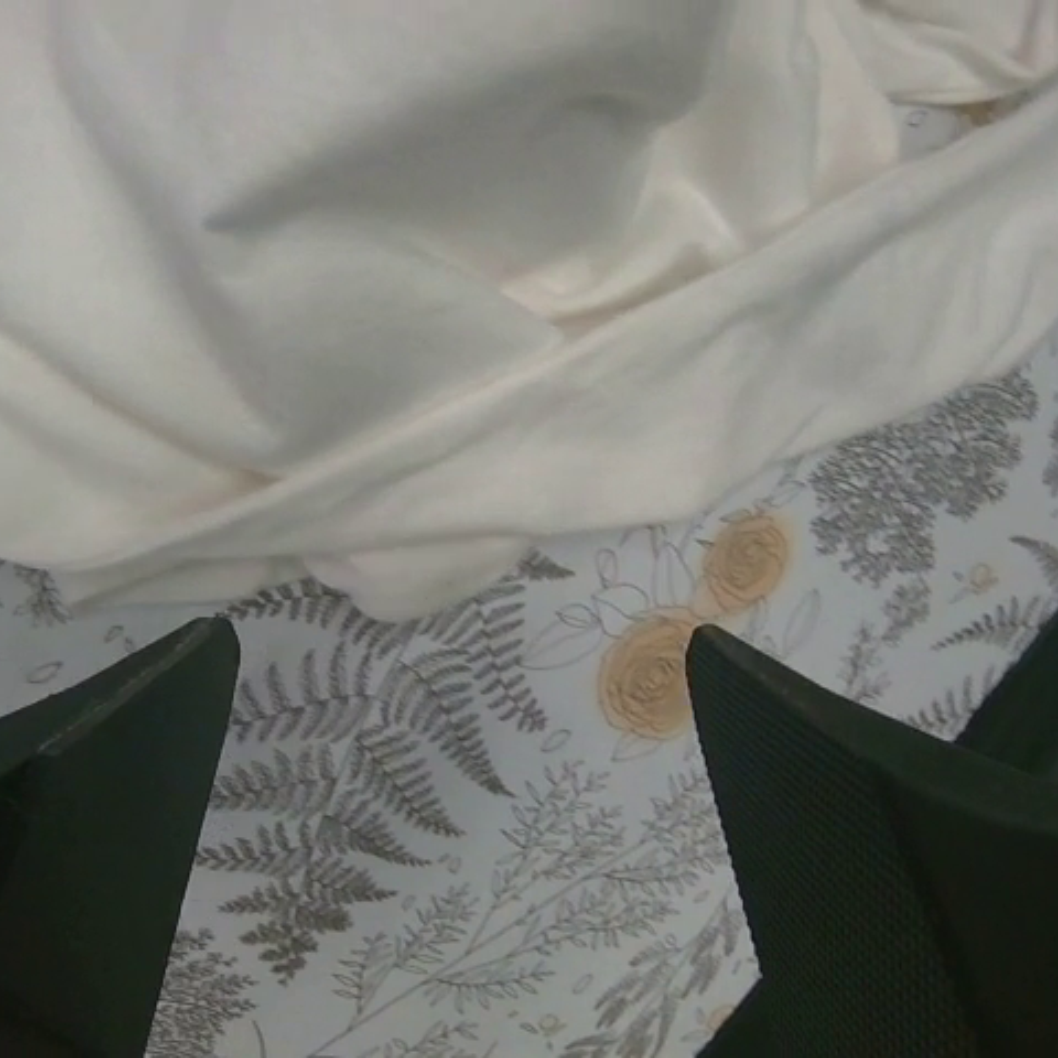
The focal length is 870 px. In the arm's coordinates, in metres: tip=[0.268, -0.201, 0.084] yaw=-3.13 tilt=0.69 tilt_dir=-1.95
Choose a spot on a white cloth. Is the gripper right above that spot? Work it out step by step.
White cloth: at (179, 298)
Spot straight below the gripper: (393, 566)
Gap right in the image ≈ -0.041 m
Gap up in the image ≈ 0.057 m
Image right, in the arm's axes = (cos(yaw), sin(yaw)) = (cos(-3.13), sin(-3.13)) = (-1.000, -0.012)
Image up, in the arm's axes = (-sin(yaw), cos(yaw)) = (0.012, -1.000)
Move = gap right * image right + gap up * image up = -0.041 * (-1.000, -0.012) + 0.057 * (0.012, -1.000) = (0.042, -0.057) m
Target = tip + move = (0.268, -0.201) + (0.042, -0.057) = (0.310, -0.258) m
Length of the move = sqrt(0.042^2 + (-0.057)^2) = 0.071 m
Lined up (within 0.02 m)? 0.071 >= 0.02, so no
